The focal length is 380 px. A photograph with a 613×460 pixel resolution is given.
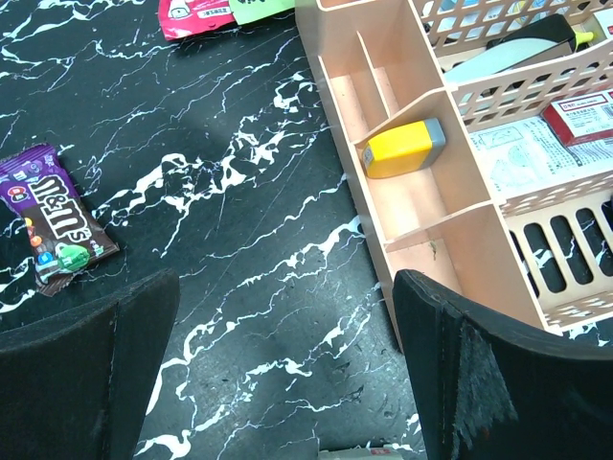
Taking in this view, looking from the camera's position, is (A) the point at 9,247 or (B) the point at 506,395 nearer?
(B) the point at 506,395

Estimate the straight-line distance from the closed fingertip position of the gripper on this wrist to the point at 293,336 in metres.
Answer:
0.153

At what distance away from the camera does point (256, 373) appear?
28.2 cm

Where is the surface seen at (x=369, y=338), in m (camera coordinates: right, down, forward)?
(0.048, 0.081, 0.289)

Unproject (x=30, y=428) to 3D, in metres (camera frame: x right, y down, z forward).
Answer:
(-0.050, 0.035, 0.067)

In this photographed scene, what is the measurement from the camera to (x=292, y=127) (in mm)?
332

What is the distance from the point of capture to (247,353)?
0.939 ft

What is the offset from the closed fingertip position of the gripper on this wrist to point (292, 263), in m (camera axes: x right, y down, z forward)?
(-0.004, 0.007, 0.154)

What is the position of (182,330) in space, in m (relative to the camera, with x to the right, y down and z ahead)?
(-0.096, 0.074, 0.290)

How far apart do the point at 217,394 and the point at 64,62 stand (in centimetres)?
32.9

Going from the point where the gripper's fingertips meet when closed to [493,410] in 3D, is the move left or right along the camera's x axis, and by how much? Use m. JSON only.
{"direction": "right", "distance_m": 0.046}

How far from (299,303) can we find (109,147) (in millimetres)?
214

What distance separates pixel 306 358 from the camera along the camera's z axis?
28.5 cm

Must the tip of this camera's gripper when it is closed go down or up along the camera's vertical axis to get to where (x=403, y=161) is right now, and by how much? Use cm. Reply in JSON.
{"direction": "up", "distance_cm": 6.8}

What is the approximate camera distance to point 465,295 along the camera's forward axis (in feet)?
0.956

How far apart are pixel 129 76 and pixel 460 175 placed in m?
0.302

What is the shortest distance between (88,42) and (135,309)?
35.5cm

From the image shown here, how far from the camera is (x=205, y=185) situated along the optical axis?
319 mm

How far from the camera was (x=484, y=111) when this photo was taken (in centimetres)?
29.2

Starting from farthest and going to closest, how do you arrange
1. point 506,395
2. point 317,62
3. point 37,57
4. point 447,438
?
point 37,57
point 317,62
point 447,438
point 506,395

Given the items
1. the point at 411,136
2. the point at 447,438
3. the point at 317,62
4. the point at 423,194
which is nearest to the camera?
the point at 447,438

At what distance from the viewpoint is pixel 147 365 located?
0.386ft

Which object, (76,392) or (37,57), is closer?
(76,392)

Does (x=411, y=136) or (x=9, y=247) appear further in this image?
(x=9, y=247)

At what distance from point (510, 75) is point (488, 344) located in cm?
23.3

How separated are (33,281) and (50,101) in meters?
0.164

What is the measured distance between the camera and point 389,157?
0.839 feet
